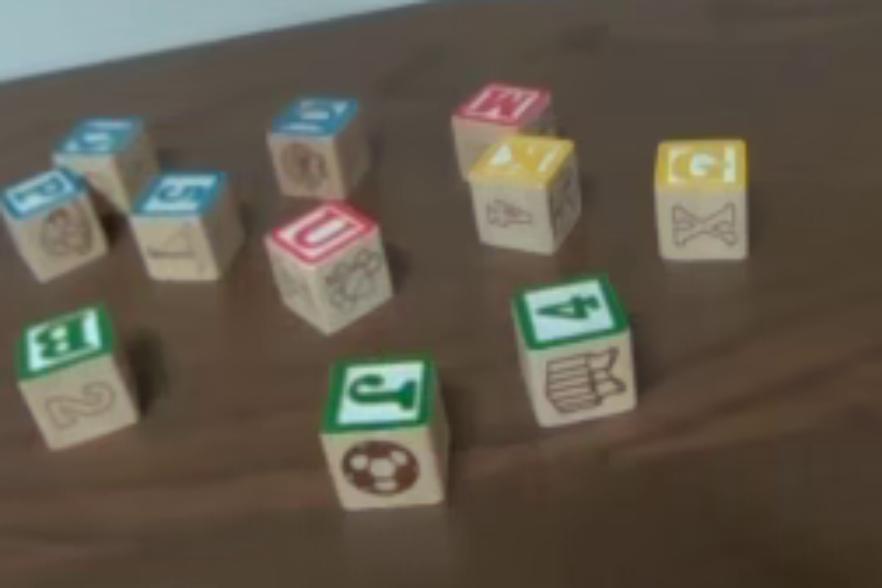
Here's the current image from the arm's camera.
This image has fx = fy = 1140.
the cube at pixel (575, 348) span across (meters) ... 0.030
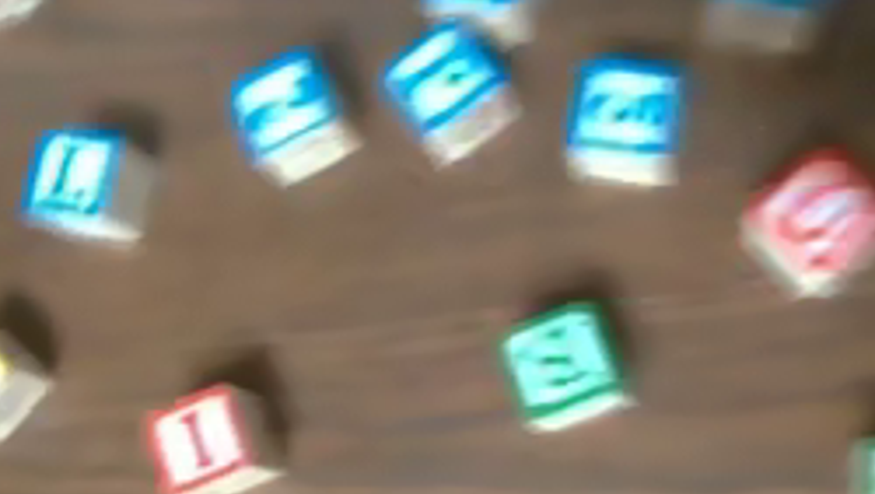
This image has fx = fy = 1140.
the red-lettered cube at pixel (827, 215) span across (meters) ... 0.041
